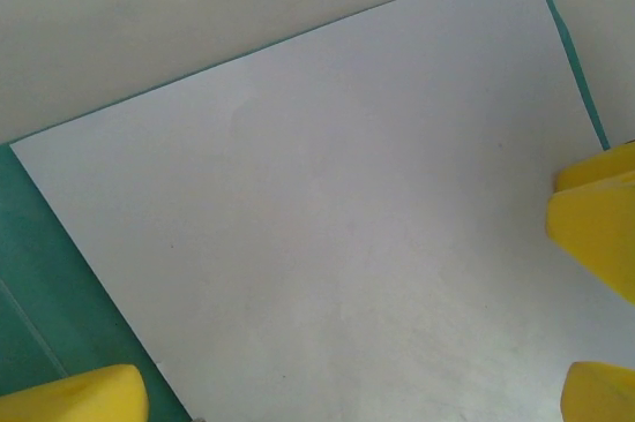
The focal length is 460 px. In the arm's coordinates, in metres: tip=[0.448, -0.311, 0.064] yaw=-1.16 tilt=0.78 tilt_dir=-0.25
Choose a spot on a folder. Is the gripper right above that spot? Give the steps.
Folder: at (22, 289)
Spot straight below the gripper: (282, 361)
Error right in the picture ~ -0.061 m
Error up in the picture ~ 0.021 m
Picture right, in the arm's axes = (cos(yaw), sin(yaw)) = (cos(-1.16), sin(-1.16)) = (0.399, -0.917)
Picture up, in the arm's axes = (-sin(yaw), cos(yaw)) = (0.917, 0.399)
Move = error right * picture right + error up * picture up = -0.061 * (0.399, -0.917) + 0.021 * (0.917, 0.399) = (-0.005, 0.064) m
New position = tip + move = (0.448, -0.311) + (-0.005, 0.064) = (0.443, -0.247) m
Distance to move = sqrt((-0.005)**2 + 0.064**2) = 0.064 m
Lined up (within 0.02 m)? 0.064 >= 0.02, so no
